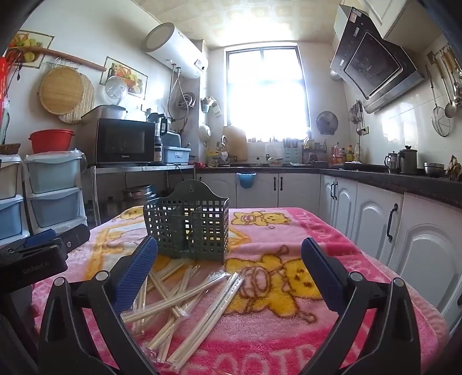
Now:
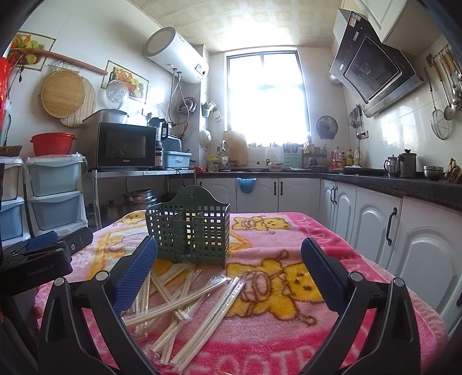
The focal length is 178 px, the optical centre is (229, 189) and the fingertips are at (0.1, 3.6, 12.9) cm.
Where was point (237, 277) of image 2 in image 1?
[236, 273]
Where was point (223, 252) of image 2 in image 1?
[222, 248]
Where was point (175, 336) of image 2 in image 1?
[172, 333]
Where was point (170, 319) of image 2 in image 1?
[168, 316]
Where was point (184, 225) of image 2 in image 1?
[182, 220]
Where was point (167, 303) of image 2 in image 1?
[164, 299]
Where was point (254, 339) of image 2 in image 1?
[253, 337]
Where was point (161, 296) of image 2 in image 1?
[159, 292]
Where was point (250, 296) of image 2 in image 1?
[249, 293]
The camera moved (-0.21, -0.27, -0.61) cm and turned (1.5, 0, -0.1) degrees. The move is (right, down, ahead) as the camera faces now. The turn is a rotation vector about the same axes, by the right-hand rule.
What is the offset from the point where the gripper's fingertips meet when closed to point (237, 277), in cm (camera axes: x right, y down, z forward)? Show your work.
In image 1: (236, 273)
Lens distortion: small
Corrected for the turn = (236, 273) rotated by (-1.5, 0, 0.1) degrees = (236, 279)
Disparity in y = 279 − 277 = 2 px, too small to triangulate
Estimated depth ≈ 29.6 cm
Right of the camera ≈ 1.5 cm
Down from the camera ≈ 16.1 cm
From the fingertips = (right, down, depth) − fingertips = (1.5, 16.1, 29.6) − (0.1, 3.6, 12.9) = (1.4, 12.5, 16.7) cm
Between the fingers? no
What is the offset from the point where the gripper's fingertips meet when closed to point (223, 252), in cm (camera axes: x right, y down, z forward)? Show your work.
In image 1: (222, 248)
Lens distortion: small
Corrected for the turn = (222, 248) rotated by (-1.5, 0, 0.1) degrees = (222, 253)
Disparity in x = 222 − 223 = -1 px, too small to triangulate
Estimated depth ≈ 33.6 cm
Right of the camera ≈ -1.1 cm
Down from the camera ≈ 12.5 cm
From the fingertips = (right, down, depth) − fingertips = (-1.1, 12.5, 33.6) − (0.1, 3.6, 12.9) = (-1.2, 8.9, 20.7) cm
Between the fingers? no
